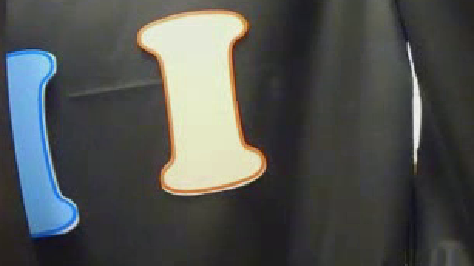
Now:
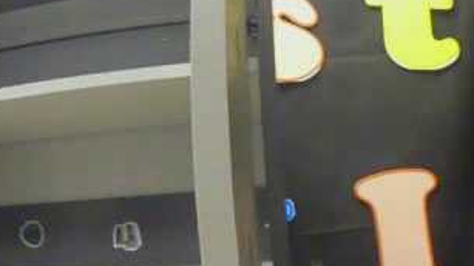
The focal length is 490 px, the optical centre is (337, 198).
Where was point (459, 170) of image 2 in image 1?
[283, 20]
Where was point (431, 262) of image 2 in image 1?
[238, 129]
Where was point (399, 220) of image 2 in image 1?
[195, 75]
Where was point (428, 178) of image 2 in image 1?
[236, 23]
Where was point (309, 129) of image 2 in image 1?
out of view
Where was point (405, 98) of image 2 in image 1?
out of view
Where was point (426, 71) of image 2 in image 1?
out of view
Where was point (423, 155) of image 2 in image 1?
out of view
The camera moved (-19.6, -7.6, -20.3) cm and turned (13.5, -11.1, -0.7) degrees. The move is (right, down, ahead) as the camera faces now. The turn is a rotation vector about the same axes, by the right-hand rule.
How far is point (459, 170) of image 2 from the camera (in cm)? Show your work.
Match in image 1: (283, 20)
Lens distortion: too large to triangulate
Depth ≈ 104.0 cm
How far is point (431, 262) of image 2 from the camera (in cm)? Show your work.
Match in image 1: (238, 129)
Lens distortion: too large to triangulate
Depth ≈ 100.2 cm
